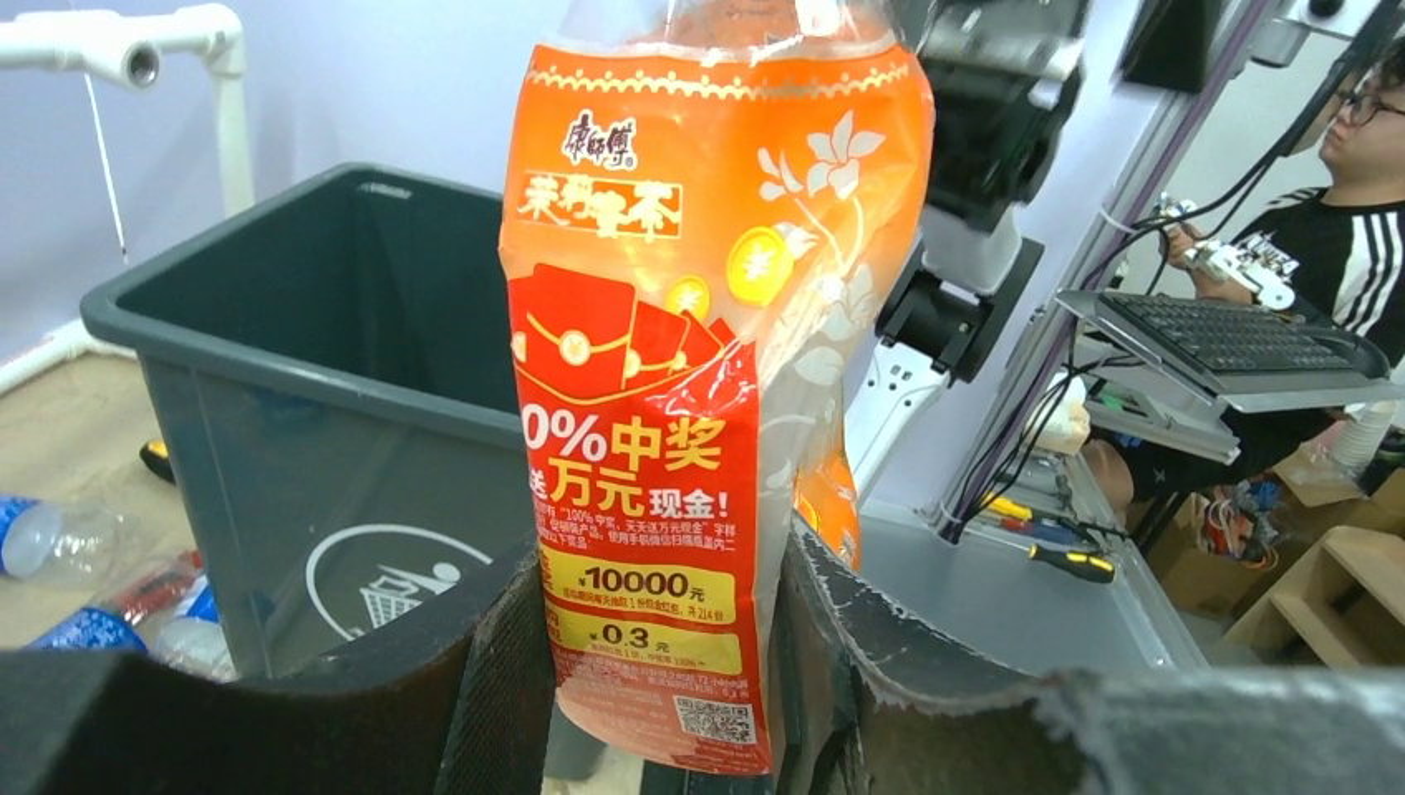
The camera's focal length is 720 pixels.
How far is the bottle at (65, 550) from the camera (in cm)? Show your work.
True size ~ 6.4 cm
Edges: (61, 587), (71, 505)
Size in the image = sqrt((71 - 61)**2 + (587 - 505)**2) = 83 px
Depth = focal length * true size / size in the image = 720 * 6.4 / 83 = 55.5 cm
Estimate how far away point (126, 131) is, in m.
0.757
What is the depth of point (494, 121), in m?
0.728
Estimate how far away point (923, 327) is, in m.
0.533
